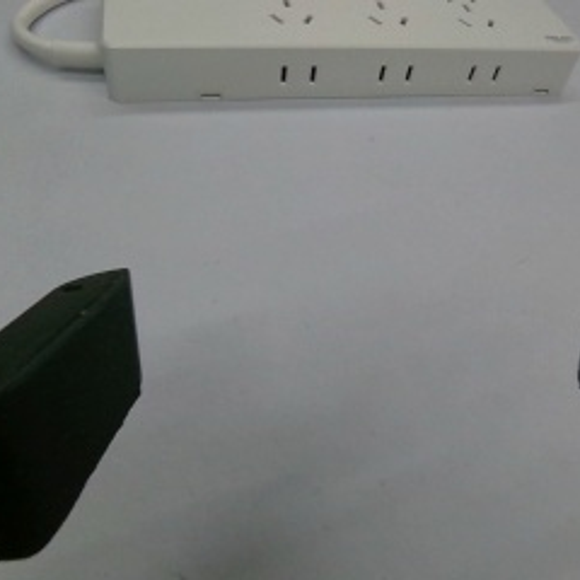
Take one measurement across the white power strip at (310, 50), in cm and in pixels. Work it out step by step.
Actual size ≈ 21.1 cm
Opposite edges: (97, 50), (578, 50)
Apparent size = 578 - 97 = 481 px
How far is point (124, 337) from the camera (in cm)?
8.9
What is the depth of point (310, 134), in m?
0.219
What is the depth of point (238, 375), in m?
0.151
